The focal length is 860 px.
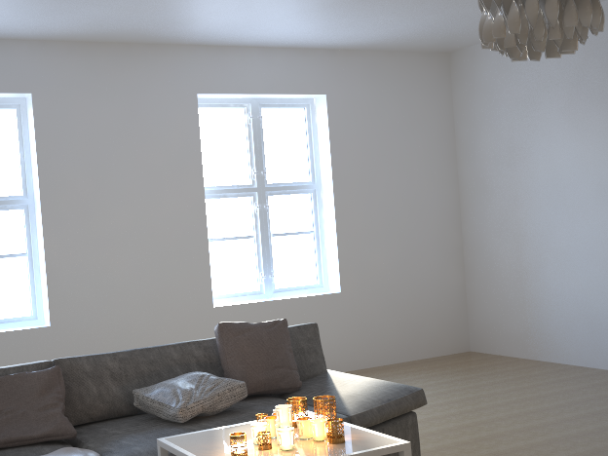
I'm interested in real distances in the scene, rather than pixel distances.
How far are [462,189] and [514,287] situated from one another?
1.08 metres

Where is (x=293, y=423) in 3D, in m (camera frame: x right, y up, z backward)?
(-0.04, -0.76, -3.33)

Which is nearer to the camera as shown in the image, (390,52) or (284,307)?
(284,307)

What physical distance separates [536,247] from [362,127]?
180 cm

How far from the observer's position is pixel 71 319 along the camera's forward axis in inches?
249

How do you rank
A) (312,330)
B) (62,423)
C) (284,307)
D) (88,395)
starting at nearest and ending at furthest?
1. (62,423)
2. (88,395)
3. (312,330)
4. (284,307)

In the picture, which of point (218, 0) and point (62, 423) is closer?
point (62, 423)

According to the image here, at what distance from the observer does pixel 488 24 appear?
2583 millimetres

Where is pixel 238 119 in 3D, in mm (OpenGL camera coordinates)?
(-560, 922, -7339)

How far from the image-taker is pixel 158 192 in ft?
22.0

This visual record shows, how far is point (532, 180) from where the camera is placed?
734 cm

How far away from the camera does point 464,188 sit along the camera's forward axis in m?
8.10

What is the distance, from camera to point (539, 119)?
7.24m

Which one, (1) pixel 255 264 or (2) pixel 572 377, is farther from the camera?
(1) pixel 255 264

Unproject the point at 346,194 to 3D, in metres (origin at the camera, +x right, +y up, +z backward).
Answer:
(0.37, 0.29, -7.55)

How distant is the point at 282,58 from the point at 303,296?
201 centimetres

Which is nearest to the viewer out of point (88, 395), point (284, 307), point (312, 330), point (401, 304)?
point (88, 395)

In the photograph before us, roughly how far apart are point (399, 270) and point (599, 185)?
1890 mm

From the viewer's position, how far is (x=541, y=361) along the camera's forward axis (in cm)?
733

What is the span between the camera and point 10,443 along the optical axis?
360 centimetres

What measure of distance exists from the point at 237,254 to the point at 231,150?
2.90ft

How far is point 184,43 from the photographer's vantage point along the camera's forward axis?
679cm

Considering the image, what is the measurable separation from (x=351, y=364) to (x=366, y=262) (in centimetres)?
90
